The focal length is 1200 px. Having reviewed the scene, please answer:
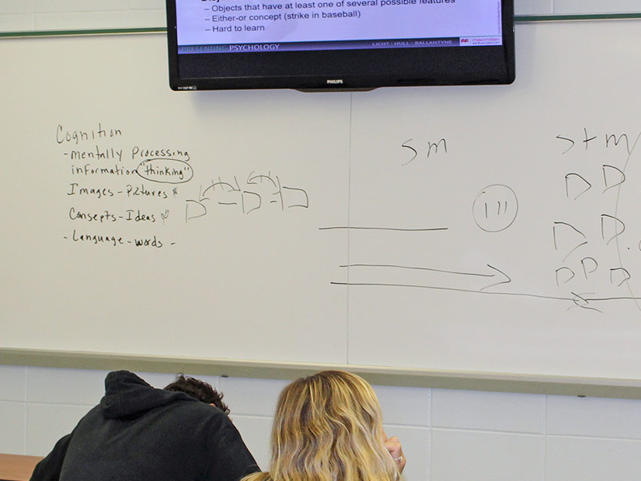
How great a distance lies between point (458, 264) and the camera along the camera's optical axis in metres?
4.23

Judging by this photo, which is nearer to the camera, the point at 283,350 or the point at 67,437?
the point at 67,437

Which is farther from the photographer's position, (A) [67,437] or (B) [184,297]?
(B) [184,297]

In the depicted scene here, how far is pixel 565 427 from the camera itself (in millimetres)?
4078

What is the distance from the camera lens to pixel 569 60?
4078 millimetres

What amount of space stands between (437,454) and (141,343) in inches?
49.3

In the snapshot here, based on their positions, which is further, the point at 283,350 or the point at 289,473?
the point at 283,350

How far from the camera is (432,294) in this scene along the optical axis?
426 centimetres

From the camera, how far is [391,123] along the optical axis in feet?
14.2

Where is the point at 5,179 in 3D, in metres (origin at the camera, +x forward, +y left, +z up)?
(4.94, 1.26, 0.24)

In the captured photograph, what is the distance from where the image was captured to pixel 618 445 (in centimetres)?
400

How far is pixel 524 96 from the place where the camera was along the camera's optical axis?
13.6 ft

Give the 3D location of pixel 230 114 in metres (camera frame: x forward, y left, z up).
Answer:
(4.57, 0.34, 0.47)

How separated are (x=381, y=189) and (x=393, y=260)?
0.26 metres

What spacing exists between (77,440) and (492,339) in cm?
173

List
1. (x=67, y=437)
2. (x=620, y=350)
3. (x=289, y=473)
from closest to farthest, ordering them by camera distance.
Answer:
(x=289, y=473) → (x=67, y=437) → (x=620, y=350)

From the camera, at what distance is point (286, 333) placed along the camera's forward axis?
4.48 meters

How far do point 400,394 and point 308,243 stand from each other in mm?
650

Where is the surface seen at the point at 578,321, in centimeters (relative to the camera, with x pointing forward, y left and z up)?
(406, -88, -28)

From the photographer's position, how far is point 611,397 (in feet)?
13.1

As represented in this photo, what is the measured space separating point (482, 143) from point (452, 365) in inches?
31.2

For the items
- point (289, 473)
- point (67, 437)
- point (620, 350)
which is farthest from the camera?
point (620, 350)

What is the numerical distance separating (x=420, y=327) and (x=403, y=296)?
128 mm
